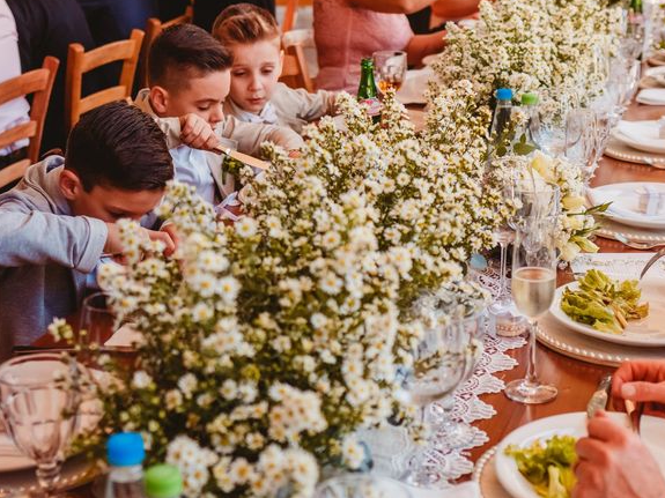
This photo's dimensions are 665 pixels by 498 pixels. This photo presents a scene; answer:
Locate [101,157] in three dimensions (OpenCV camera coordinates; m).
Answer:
(-0.45, -0.18, 1.97)

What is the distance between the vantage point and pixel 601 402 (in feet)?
4.74

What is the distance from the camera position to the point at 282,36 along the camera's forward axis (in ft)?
13.4

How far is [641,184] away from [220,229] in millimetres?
1520

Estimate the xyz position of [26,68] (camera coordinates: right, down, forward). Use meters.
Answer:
(-1.17, -0.69, 3.86)

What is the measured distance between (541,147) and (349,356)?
147 cm

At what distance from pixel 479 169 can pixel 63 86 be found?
8.61 feet

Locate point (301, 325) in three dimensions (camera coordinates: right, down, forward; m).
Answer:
(-0.03, 0.08, 1.02)

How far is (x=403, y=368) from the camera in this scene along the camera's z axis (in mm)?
1163

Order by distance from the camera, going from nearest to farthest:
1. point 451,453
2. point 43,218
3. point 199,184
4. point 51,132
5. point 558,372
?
point 451,453 < point 558,372 < point 43,218 < point 199,184 < point 51,132

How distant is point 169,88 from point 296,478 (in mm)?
1962

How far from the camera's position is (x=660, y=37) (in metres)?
4.49

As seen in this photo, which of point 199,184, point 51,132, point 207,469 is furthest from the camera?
point 51,132

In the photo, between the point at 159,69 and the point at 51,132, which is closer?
the point at 159,69

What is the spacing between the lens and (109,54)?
334 centimetres

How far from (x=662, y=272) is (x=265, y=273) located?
113cm

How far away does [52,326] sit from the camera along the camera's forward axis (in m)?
1.04

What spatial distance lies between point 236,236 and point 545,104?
4.76 ft

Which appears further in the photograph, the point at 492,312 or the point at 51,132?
the point at 51,132

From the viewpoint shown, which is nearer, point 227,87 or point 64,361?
point 64,361

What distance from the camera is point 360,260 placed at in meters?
1.09

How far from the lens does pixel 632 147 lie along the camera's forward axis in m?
2.85

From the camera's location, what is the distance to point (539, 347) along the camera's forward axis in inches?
65.9
